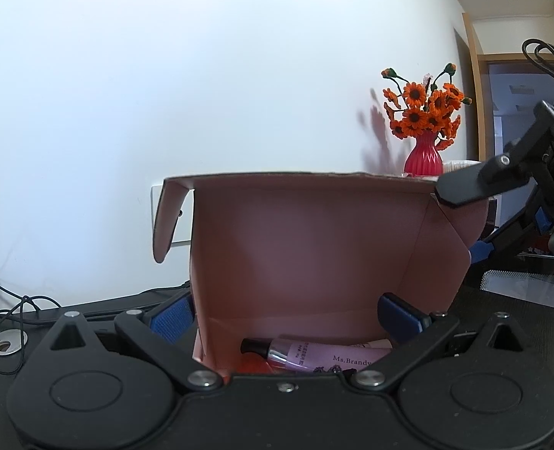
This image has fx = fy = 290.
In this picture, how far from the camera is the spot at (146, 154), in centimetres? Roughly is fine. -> 39
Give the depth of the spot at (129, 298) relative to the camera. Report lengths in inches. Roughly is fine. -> 14
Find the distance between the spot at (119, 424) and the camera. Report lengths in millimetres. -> 41
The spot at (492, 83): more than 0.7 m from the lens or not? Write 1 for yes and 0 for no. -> 1
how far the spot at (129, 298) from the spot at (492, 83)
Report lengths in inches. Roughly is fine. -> 102
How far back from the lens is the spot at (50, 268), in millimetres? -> 311
